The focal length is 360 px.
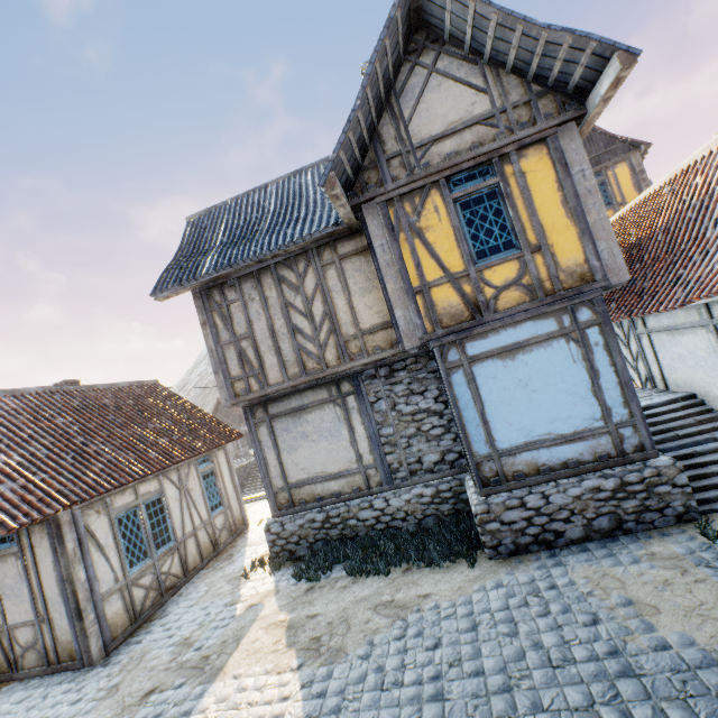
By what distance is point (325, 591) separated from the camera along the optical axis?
6883 mm

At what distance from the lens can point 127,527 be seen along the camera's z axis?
8102mm

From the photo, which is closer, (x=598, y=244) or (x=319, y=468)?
(x=598, y=244)

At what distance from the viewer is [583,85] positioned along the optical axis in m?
6.09

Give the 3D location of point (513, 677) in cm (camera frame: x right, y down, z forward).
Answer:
(173, 356, 402)

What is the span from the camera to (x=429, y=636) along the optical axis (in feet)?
16.4

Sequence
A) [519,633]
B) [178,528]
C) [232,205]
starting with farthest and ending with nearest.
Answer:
[232,205], [178,528], [519,633]

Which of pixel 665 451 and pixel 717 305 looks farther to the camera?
pixel 665 451

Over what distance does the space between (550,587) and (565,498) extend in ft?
4.79

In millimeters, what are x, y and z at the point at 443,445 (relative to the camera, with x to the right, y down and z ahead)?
(1935, 1987, 8203)

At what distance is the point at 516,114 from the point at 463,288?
3.27m

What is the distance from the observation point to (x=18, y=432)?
26.6 ft

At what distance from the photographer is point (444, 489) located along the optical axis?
316 inches

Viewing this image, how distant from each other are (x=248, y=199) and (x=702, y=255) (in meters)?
10.7

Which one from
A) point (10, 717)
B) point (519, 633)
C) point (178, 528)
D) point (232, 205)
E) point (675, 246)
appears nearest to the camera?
point (519, 633)

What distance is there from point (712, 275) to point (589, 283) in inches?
73.5

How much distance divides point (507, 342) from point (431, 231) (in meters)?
2.53

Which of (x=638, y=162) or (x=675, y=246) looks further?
(x=638, y=162)

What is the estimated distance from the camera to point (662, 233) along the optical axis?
8312 mm

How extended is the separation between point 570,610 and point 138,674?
22.8 feet

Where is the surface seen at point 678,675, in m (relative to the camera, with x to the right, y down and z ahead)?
(3.13, 3.11, 3.52)

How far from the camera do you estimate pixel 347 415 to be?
863 centimetres

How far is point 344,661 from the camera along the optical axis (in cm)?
500
